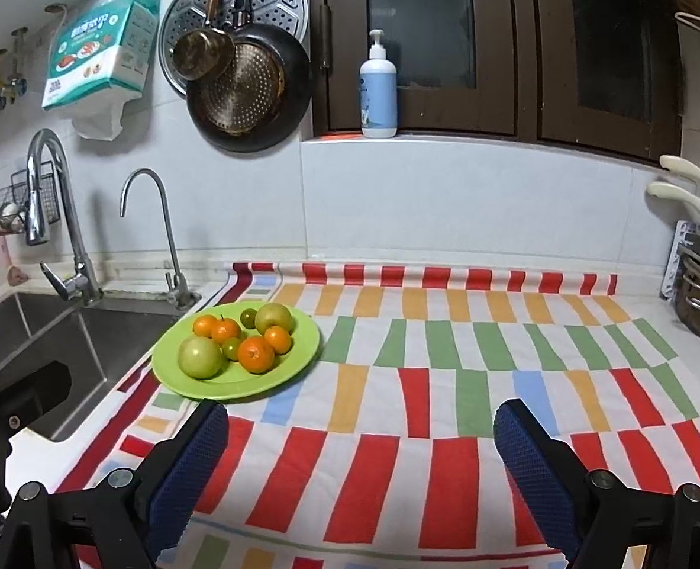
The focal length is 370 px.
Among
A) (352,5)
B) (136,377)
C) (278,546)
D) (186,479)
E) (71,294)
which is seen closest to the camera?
(186,479)

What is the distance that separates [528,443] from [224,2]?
2.331ft

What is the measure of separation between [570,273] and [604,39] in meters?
0.473

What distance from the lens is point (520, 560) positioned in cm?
18.7

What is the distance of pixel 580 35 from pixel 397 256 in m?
0.564

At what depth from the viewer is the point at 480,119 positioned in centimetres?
57.0

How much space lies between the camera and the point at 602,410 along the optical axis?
315mm

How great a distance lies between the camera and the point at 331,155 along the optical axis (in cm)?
57.2

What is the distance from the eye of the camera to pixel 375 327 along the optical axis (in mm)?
506

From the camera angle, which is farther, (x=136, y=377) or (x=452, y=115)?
(x=452, y=115)

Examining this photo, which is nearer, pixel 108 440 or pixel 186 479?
pixel 186 479

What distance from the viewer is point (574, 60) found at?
0.479 metres

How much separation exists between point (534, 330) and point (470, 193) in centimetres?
24.0

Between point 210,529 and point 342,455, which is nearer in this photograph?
point 210,529

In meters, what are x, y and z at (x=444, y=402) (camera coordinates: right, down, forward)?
(0.099, 0.123, 0.360)

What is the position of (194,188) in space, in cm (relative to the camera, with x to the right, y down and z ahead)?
(-29.4, -18.2, 63.1)

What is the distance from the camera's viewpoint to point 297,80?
0.500m

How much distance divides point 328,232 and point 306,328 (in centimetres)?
21.3

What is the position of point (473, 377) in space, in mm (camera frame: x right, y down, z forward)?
(142, 106, 393)

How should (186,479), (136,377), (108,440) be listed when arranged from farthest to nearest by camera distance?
(136,377) → (108,440) → (186,479)

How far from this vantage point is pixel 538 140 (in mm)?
562

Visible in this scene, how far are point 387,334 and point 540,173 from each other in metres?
0.367

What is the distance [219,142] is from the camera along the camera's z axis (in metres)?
0.566
